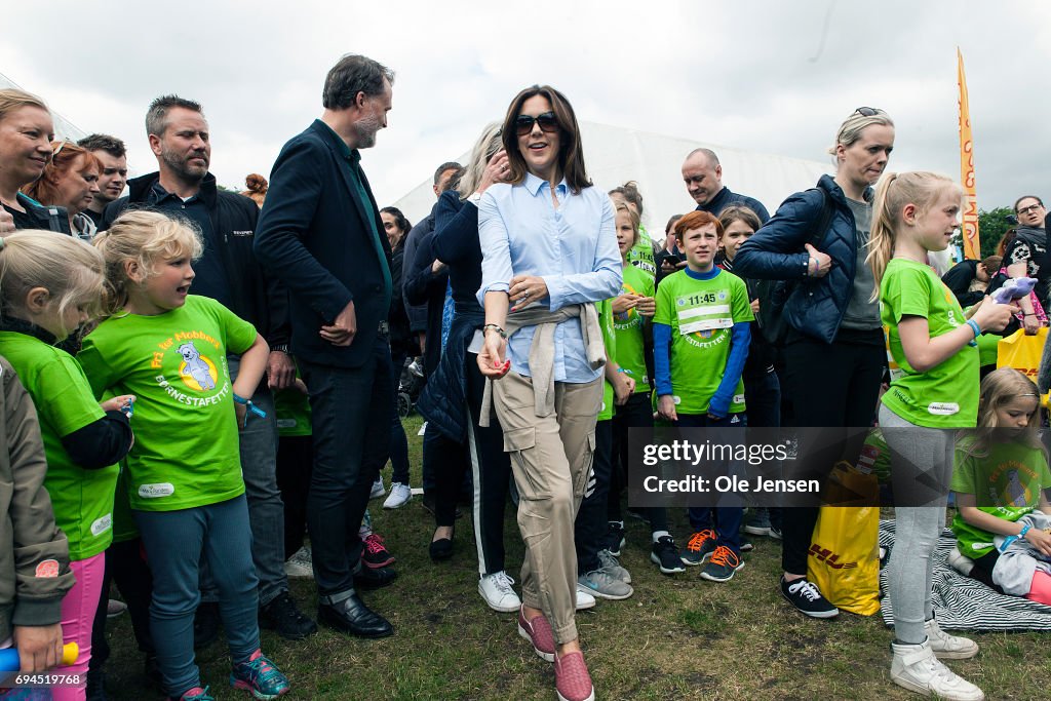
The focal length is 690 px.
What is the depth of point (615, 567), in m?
3.539
